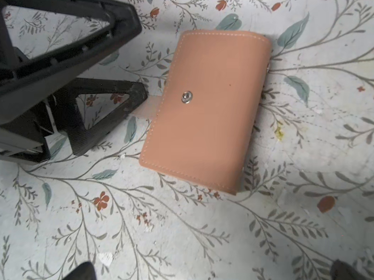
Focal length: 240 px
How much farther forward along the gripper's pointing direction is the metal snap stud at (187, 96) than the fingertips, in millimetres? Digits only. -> 102
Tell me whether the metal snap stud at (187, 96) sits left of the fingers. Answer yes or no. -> Yes.
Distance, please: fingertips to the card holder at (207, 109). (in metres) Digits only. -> 0.10
